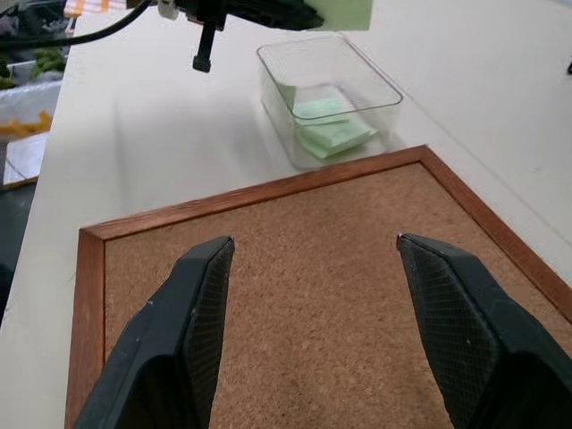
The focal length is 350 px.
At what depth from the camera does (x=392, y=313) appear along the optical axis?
20.8 cm

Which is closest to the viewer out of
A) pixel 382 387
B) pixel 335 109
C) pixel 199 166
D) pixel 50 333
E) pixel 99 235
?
pixel 382 387

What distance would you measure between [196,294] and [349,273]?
0.172 metres

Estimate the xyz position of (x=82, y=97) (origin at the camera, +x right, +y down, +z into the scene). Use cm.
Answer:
(-23.1, -13.5, 40.3)

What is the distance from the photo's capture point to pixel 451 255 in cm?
7.8

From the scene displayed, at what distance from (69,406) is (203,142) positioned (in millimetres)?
234

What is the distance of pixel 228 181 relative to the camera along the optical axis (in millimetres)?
300

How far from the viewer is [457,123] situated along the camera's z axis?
36.2 cm

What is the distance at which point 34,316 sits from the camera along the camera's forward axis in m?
0.219

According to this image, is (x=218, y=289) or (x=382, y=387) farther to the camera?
(x=382, y=387)

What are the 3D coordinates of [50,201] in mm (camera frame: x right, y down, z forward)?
(-193, -11, 290)

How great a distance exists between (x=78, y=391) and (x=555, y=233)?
332mm

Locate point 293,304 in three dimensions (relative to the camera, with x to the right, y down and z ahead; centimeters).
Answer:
(0.7, 5.4, 21.3)

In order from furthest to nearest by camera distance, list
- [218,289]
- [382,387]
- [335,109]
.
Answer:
1. [335,109]
2. [382,387]
3. [218,289]

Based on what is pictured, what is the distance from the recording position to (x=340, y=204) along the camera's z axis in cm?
27.0

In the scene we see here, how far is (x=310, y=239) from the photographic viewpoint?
247 millimetres

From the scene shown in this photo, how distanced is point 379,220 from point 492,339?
0.203 meters

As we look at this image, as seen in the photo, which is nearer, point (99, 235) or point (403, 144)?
point (99, 235)

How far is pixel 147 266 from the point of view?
0.768 ft

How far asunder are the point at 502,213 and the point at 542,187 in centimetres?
5.4

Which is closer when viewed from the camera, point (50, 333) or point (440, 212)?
point (50, 333)

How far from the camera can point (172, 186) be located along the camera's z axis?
0.975 feet

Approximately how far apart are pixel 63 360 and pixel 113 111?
274mm
